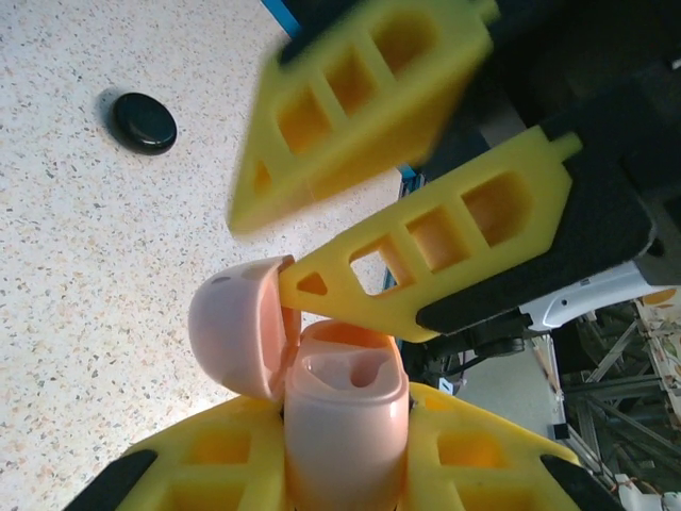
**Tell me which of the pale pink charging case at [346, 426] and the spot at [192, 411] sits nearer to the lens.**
the pale pink charging case at [346, 426]

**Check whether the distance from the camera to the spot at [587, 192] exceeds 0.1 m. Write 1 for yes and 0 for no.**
0

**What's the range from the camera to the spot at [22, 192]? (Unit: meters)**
0.245 m

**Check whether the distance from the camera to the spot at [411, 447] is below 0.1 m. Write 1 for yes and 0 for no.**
1

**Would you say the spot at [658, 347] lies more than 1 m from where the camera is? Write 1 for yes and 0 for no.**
1

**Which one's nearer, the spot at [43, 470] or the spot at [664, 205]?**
the spot at [664, 205]

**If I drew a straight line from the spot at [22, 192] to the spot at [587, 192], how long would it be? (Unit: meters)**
0.293 m

